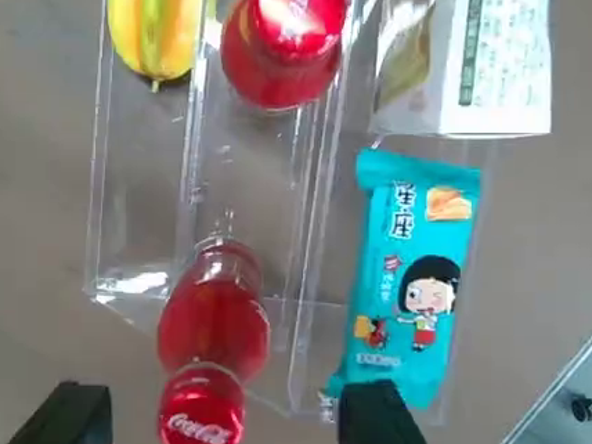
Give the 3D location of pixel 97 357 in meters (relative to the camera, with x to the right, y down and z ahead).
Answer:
(-0.163, 0.112, 0.429)

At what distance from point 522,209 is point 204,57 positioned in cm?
27.8

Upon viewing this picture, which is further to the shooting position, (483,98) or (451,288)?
(451,288)

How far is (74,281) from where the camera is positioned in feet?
1.367

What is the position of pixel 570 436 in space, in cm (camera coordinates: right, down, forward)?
(67.9, 53.3, 135.5)

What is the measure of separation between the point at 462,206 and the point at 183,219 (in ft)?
0.780

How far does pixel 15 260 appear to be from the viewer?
0.409 m

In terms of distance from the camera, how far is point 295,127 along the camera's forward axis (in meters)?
0.414

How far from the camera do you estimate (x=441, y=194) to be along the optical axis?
0.242m

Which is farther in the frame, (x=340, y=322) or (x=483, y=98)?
(x=340, y=322)

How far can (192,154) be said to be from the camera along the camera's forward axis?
16.14 inches

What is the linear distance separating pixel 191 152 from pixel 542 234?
292 mm

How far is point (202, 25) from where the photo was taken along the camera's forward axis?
34.9cm

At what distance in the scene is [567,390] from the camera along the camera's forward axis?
134.0 cm

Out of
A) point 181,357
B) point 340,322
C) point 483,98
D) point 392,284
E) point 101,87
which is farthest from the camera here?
point 340,322

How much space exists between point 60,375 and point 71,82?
236 millimetres

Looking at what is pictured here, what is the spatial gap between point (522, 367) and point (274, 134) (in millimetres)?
289

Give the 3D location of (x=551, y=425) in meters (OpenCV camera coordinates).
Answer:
(0.627, 0.502, 1.345)

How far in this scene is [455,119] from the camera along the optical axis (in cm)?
17.3

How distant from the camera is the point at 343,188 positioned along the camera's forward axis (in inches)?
16.79

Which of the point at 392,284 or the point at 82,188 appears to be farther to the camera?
the point at 82,188

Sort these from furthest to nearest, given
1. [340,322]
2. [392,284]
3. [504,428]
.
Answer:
1. [504,428]
2. [340,322]
3. [392,284]

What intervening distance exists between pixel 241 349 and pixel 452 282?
0.101 meters
